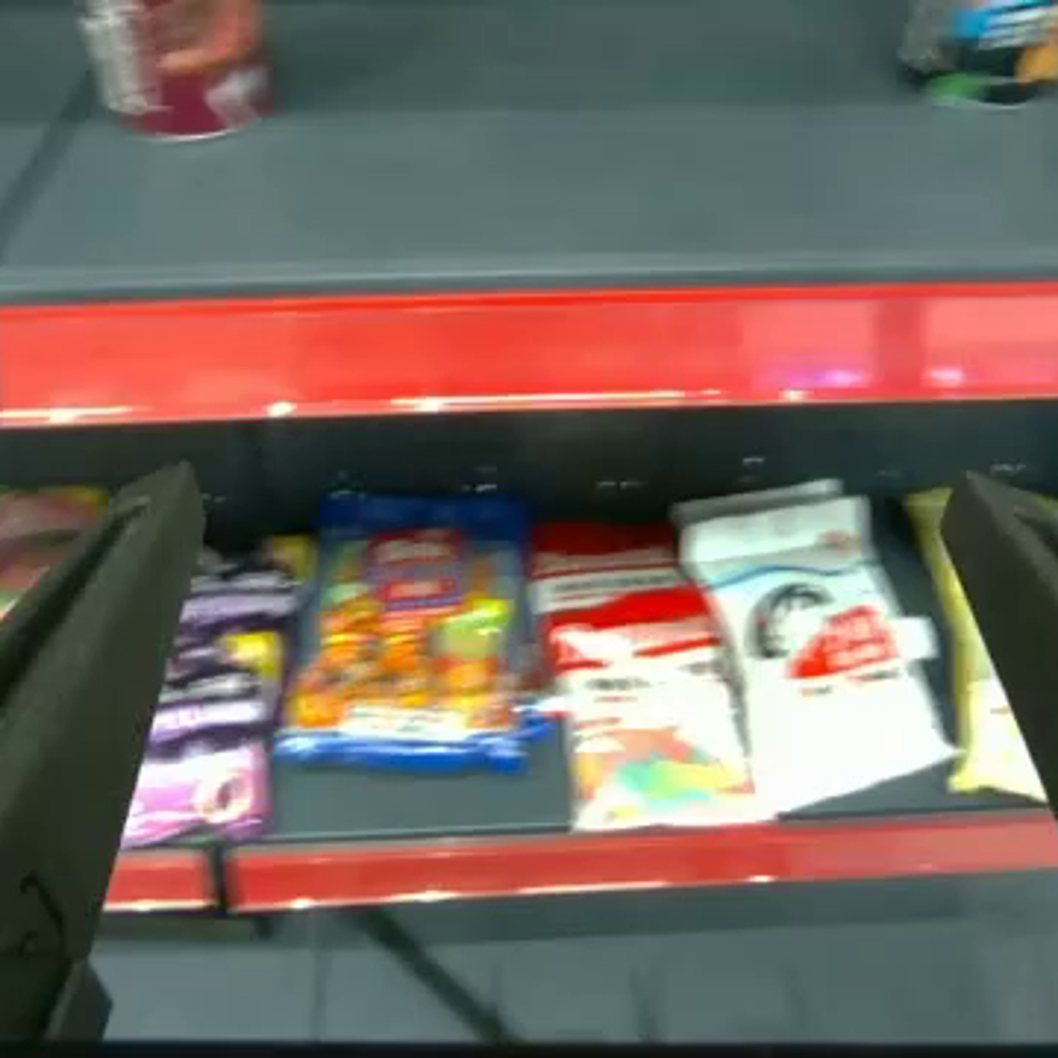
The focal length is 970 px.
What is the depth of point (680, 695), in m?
0.665
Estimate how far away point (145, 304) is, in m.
0.326
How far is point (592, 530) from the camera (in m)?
0.817
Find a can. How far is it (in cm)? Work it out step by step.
Pixel: (177, 60)
Endpoints: (95, 69), (265, 69)
Apparent size = 265 - 95 = 170 px
Actual size ≈ 7.2 cm
Depth = focal length × actual size / apparent size = 970 × 7.2 / 170 = 41.1 cm
